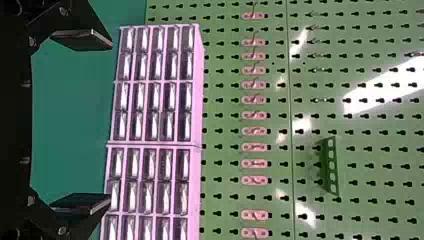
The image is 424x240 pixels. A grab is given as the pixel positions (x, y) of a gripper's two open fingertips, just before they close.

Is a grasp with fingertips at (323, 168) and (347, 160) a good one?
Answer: Yes

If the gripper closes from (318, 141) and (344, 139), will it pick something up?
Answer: No

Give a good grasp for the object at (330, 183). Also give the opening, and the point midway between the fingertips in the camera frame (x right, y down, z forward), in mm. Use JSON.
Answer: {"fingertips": [[322, 168], [349, 167]], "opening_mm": 71, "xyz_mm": [340, 127, 595]}

